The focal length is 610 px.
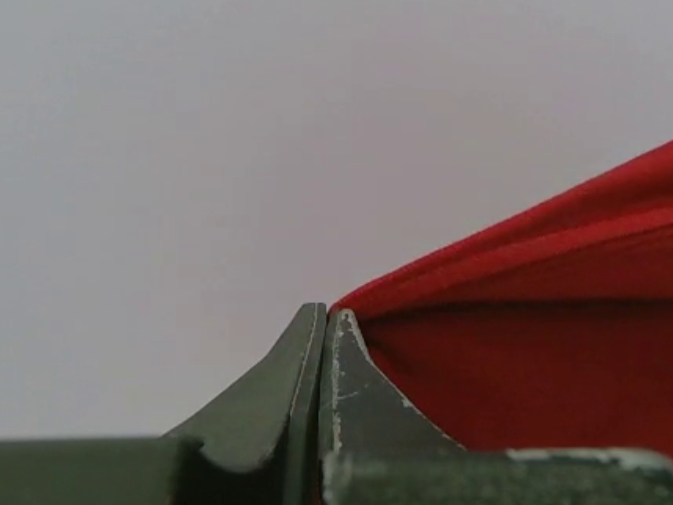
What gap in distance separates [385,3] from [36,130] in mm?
245

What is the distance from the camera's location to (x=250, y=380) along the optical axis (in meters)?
0.100

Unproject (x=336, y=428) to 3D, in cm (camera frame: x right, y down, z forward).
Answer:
(0.0, 2.3, 8.0)

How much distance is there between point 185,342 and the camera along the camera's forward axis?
1.306 feet

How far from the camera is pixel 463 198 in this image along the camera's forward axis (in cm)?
41.5

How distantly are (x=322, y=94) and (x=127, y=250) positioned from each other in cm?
16.2

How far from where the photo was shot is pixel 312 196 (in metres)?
0.405

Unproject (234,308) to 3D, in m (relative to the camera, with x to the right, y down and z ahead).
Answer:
(-0.066, 0.036, 0.401)

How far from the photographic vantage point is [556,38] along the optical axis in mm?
424

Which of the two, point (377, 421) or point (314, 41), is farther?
point (314, 41)

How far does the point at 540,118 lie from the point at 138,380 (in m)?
0.323

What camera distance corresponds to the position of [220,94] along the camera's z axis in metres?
0.402

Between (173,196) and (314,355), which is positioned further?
(173,196)

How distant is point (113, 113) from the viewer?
400 mm

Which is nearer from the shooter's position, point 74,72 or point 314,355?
point 314,355

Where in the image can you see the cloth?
[634, 325]

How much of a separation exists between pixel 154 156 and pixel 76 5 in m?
0.114

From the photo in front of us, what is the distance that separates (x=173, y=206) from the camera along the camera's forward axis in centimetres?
40.0
